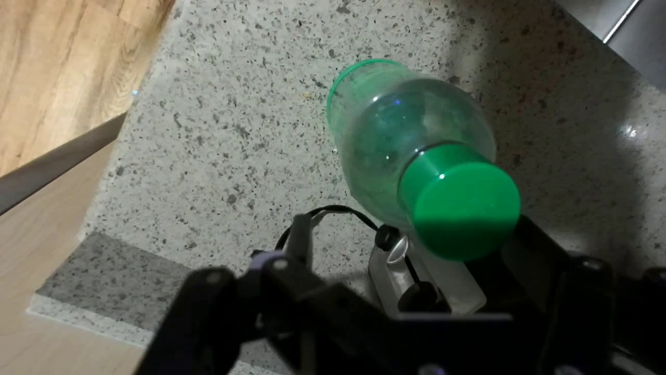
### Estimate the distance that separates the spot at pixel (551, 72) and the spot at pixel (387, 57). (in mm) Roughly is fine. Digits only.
171

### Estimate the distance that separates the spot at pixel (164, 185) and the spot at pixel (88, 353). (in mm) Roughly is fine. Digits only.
161

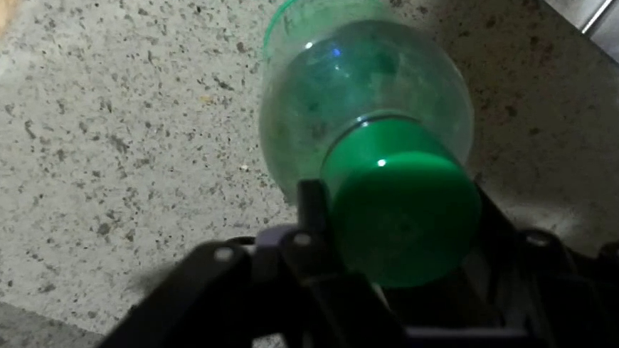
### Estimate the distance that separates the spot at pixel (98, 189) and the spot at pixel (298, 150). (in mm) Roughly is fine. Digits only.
262

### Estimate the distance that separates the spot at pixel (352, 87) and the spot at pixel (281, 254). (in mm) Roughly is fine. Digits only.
77

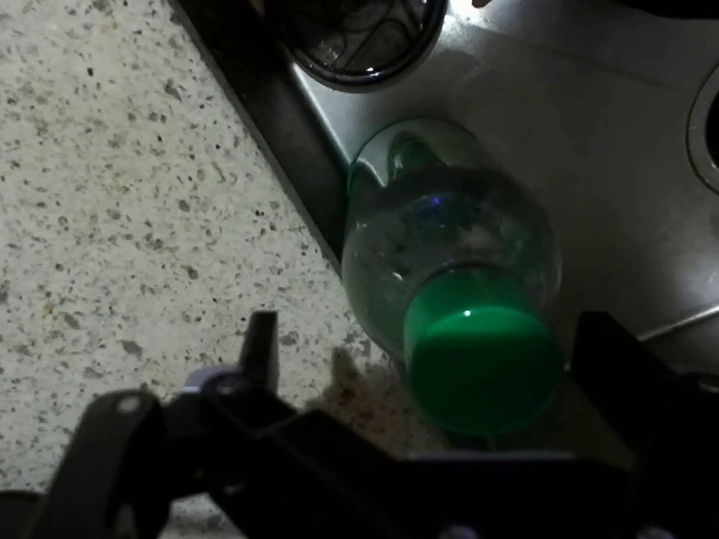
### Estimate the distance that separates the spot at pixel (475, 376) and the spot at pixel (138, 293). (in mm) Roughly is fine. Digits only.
173

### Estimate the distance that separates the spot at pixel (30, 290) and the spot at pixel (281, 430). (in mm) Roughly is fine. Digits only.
221

